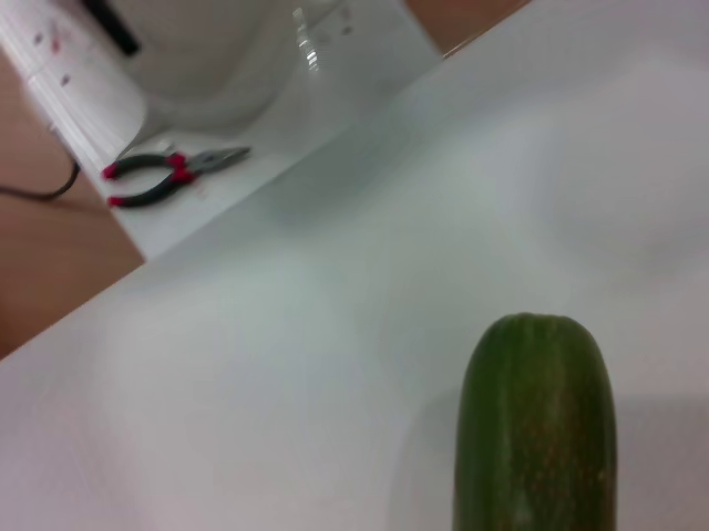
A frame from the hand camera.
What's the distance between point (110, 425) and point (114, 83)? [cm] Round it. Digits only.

58

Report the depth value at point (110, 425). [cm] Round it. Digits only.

24

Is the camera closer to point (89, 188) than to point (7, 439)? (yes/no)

No

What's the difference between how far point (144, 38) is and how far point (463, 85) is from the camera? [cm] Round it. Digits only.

33

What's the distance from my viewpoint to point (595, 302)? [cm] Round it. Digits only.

24

